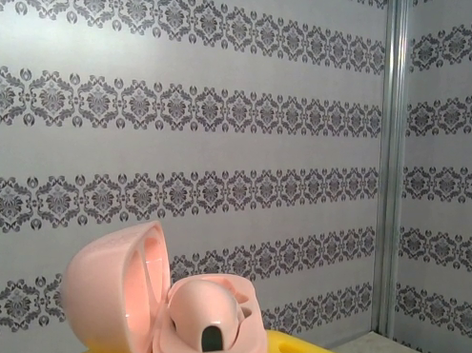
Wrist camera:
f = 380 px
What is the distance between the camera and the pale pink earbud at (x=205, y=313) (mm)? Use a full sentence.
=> The range from the camera to the pale pink earbud at (x=205, y=313) is 63 mm.
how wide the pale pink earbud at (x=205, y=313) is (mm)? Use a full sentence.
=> The width of the pale pink earbud at (x=205, y=313) is 14 mm.
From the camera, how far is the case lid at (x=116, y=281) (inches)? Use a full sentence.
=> The case lid at (x=116, y=281) is at a depth of 2.4 in.
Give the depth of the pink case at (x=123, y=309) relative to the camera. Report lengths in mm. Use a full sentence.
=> From the viewpoint of this photo, the pink case at (x=123, y=309) is 60 mm away.
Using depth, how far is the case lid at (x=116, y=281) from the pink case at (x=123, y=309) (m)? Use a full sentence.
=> The case lid at (x=116, y=281) and the pink case at (x=123, y=309) sit about 0.005 m from each other.
